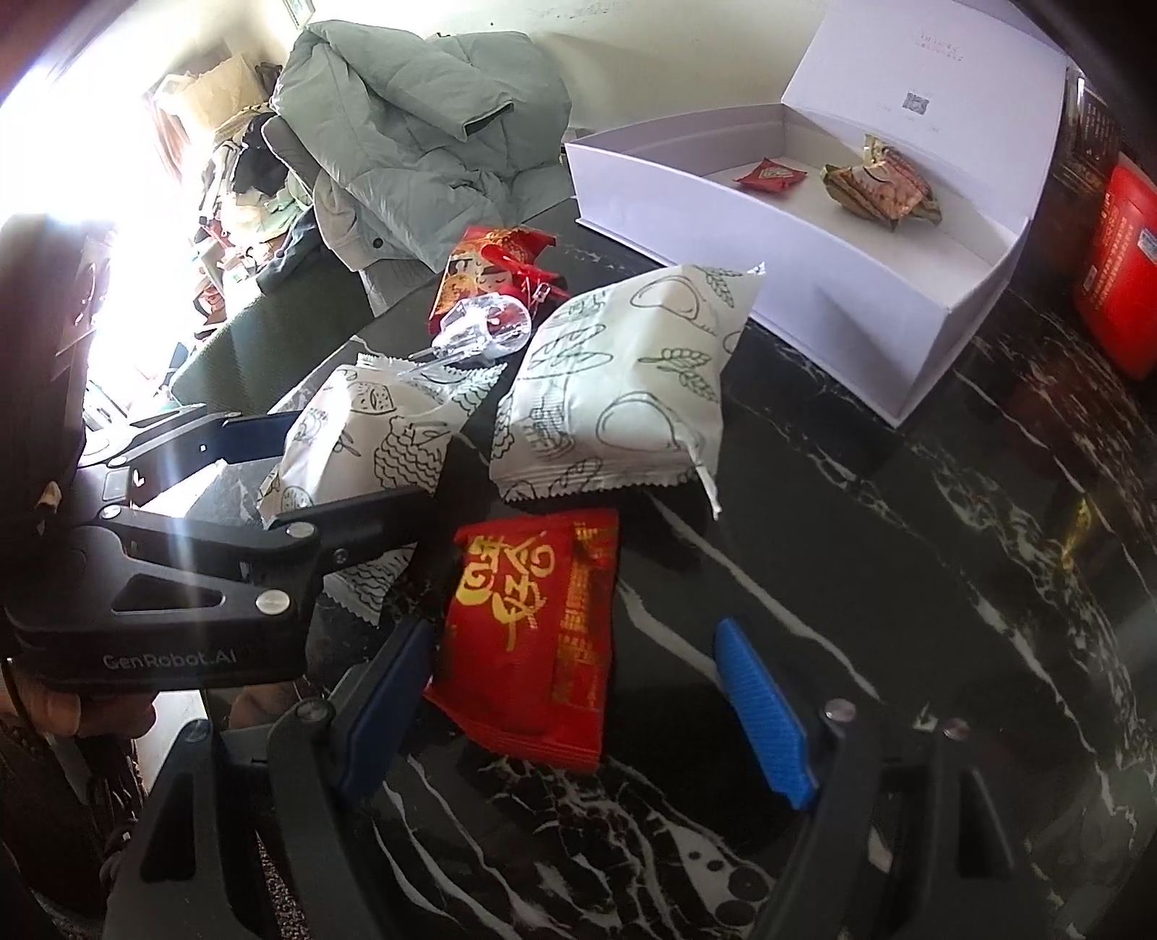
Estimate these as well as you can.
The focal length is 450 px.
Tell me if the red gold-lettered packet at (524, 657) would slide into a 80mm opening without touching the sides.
yes

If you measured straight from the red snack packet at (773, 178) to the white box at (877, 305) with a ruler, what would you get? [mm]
202

